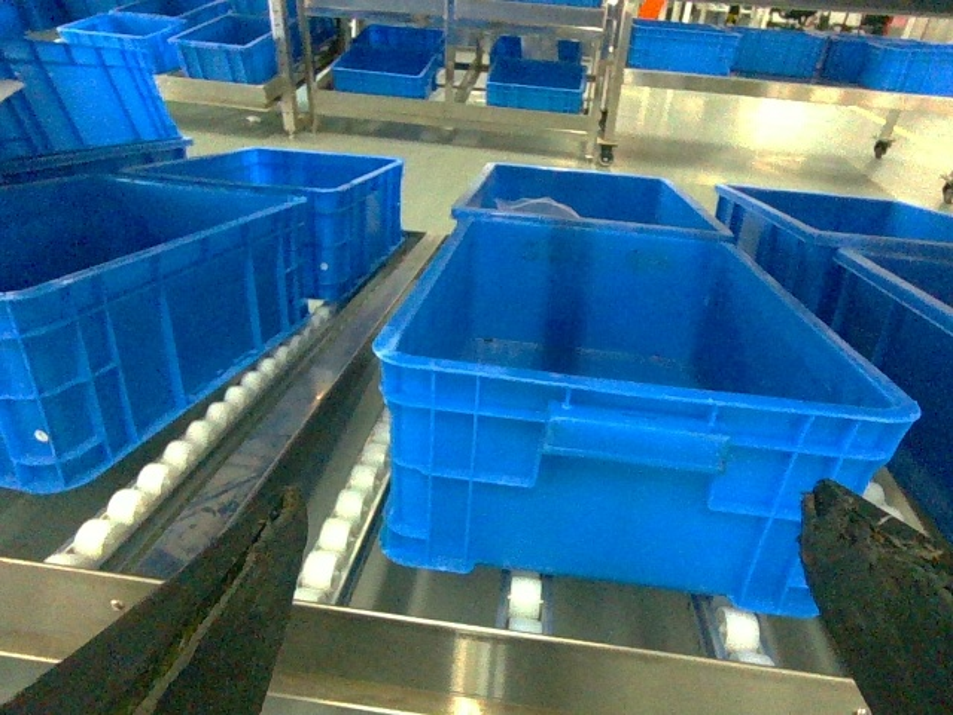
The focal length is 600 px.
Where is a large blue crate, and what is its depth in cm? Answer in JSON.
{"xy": [633, 428], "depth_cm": 33.6}
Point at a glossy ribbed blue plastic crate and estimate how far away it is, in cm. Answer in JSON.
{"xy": [146, 289], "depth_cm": 50.0}
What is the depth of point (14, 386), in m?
0.42
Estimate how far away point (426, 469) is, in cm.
38.0
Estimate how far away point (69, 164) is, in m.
0.87
